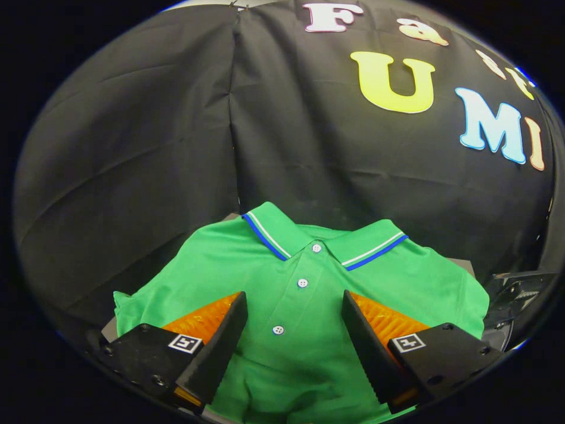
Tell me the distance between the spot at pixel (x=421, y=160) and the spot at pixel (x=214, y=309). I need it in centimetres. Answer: approximately 74.5 centimetres
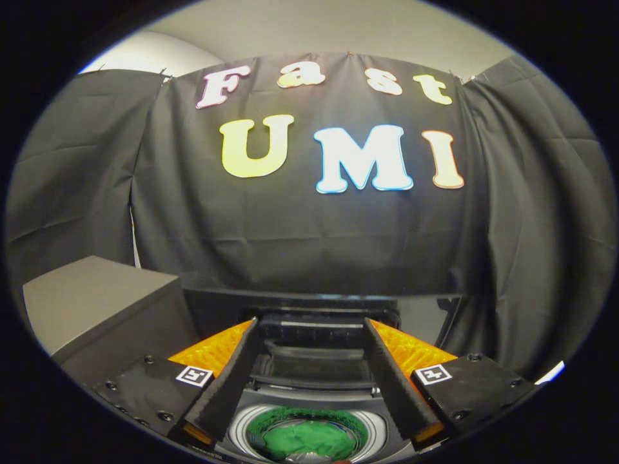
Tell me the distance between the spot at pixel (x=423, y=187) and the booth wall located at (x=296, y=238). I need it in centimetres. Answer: approximately 54.6 centimetres
